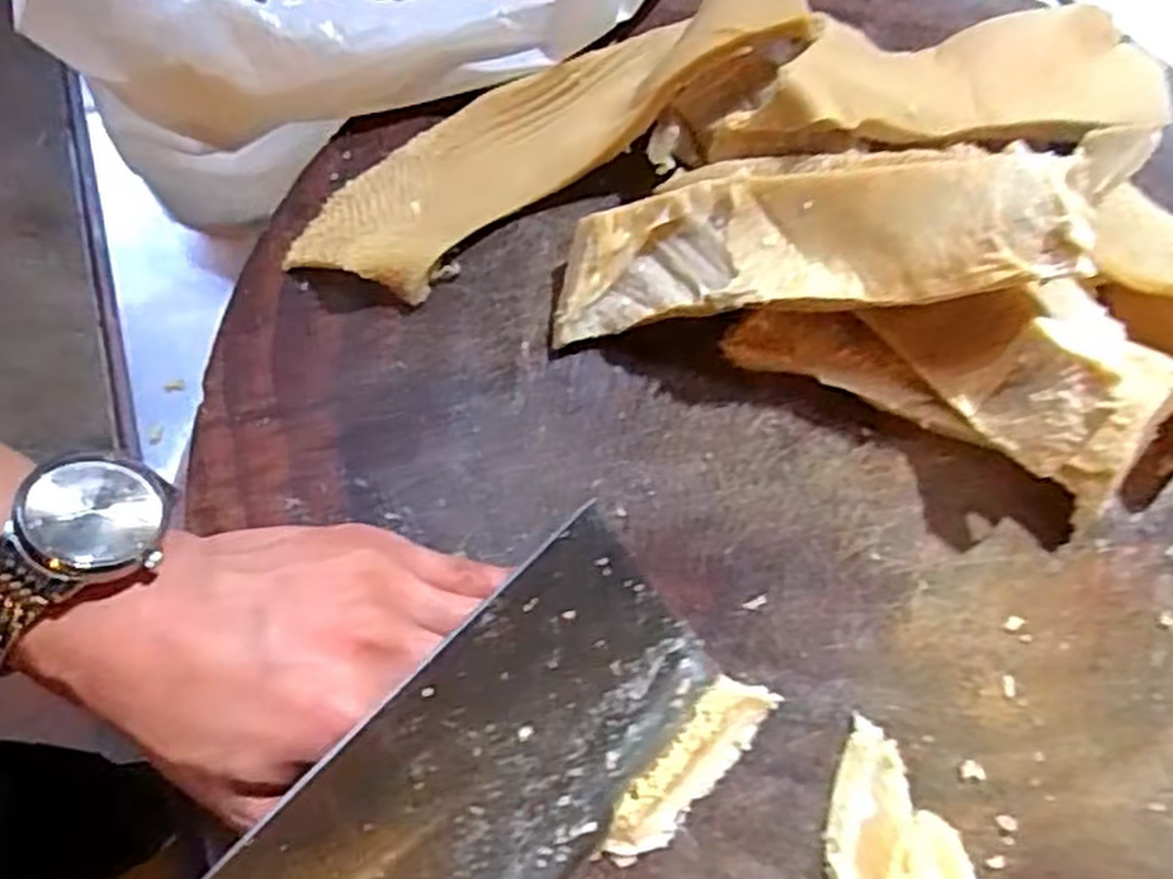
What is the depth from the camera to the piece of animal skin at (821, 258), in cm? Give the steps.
Edge pixels: (565, 265), (1087, 203)
Real size parallel to the image plane: about 18.6 cm
Size in the image = sqrt((1087 - 565)^2 + (265 - 203)^2) = 526 px
Focal length: about 910 px
Distance from the camera = focal length * real size / size in the image = 910 * 18.6 / 526 = 32.2 cm
